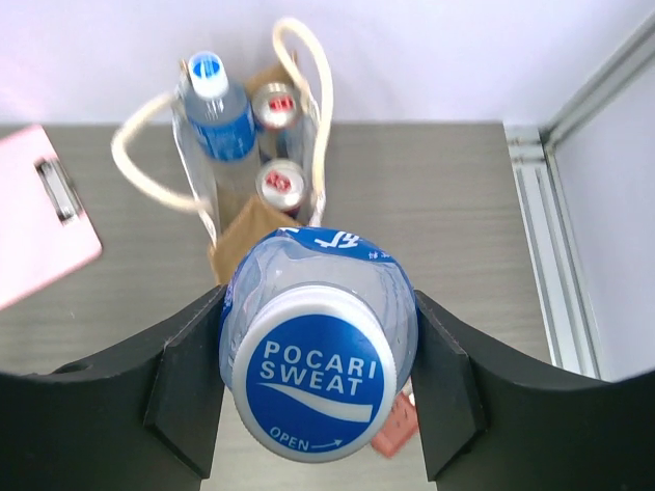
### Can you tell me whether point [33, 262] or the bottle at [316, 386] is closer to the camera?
The bottle at [316, 386]

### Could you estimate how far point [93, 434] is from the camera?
2.3 inches

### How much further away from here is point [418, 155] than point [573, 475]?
20.6 inches

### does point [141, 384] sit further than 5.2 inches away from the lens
No

